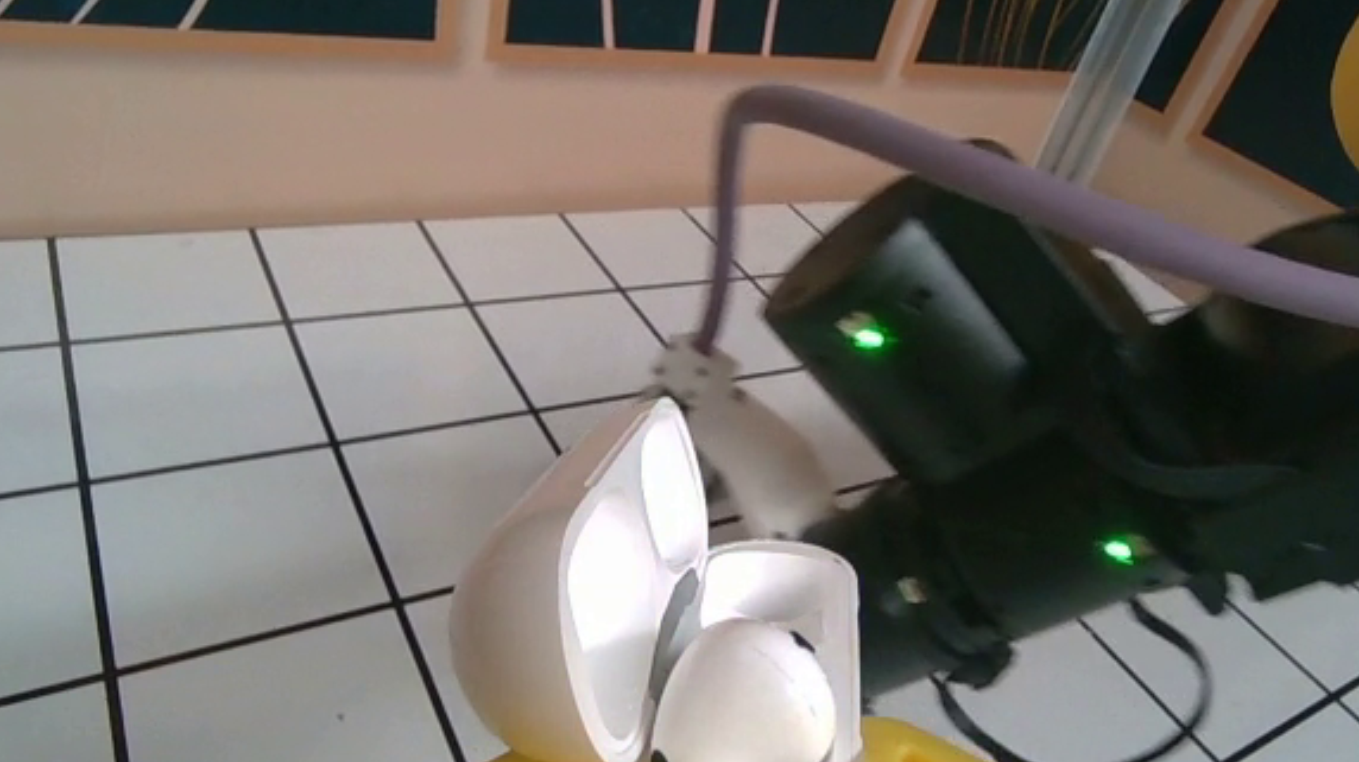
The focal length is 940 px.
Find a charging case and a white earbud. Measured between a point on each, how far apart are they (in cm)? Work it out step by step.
Charging case: pixel (578, 608), depth ≈ 7.5 cm
White earbud: pixel (747, 699), depth ≈ 7.7 cm
Difference across the image ≈ 1.6 cm
Depth difference = 7.7 - 7.5 = 0.2 cm
Distance = sqrt(difference across the image^2 + depth difference^2) = sqrt(1.6^2 + 0.2^2) = 1.6 cm
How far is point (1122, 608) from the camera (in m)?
0.473
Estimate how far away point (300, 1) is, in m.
0.498
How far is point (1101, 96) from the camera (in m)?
0.867
